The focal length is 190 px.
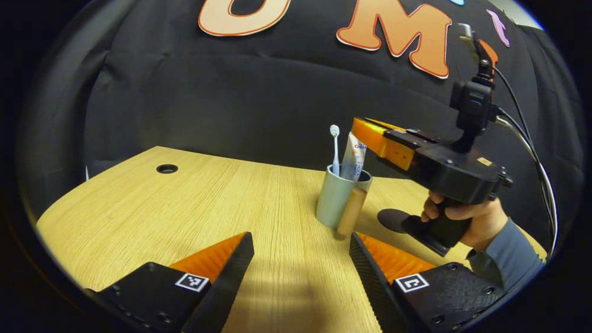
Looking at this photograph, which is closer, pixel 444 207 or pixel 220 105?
pixel 444 207

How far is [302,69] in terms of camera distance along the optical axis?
42.4 centimetres

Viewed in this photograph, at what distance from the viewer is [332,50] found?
0.391 metres

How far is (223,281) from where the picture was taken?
0.267 feet

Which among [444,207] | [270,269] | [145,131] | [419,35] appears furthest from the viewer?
[145,131]

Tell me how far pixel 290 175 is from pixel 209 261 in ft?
1.378

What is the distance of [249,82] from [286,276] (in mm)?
486

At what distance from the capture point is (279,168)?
0.543 meters

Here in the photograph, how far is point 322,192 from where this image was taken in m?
0.329

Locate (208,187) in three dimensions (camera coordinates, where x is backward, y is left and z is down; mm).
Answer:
(-390, 193, 56)

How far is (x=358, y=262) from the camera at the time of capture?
4.86 inches

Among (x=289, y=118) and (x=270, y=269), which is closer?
(x=270, y=269)

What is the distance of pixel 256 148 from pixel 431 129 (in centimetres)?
55.6

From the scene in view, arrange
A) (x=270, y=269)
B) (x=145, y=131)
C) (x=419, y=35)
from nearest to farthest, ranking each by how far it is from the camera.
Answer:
(x=270, y=269), (x=419, y=35), (x=145, y=131)

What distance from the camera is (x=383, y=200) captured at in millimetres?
447

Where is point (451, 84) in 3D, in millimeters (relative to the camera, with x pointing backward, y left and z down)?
(-391, -491, -280)

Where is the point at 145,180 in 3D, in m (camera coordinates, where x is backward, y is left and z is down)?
(-0.347, 0.359, 0.046)

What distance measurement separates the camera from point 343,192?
29.5 cm

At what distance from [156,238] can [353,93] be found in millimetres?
561

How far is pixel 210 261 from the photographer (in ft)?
0.323

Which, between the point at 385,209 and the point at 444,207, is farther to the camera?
the point at 385,209

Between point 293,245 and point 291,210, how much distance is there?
0.100 meters

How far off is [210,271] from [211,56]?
1.803ft
